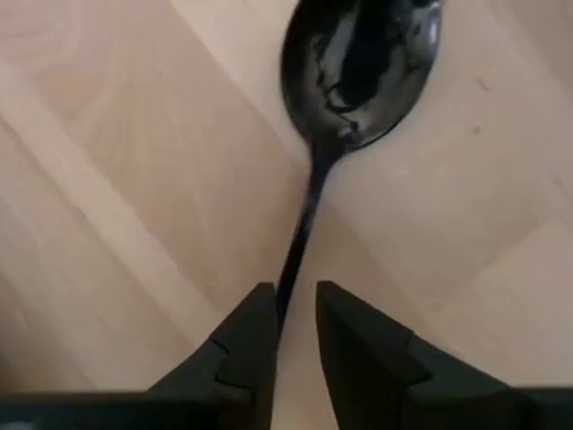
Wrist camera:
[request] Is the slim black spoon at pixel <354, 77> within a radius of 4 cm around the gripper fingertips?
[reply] no
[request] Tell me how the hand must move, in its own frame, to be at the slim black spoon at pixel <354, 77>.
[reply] right 1.3 cm; up 5.4 cm; forward 1.3 cm
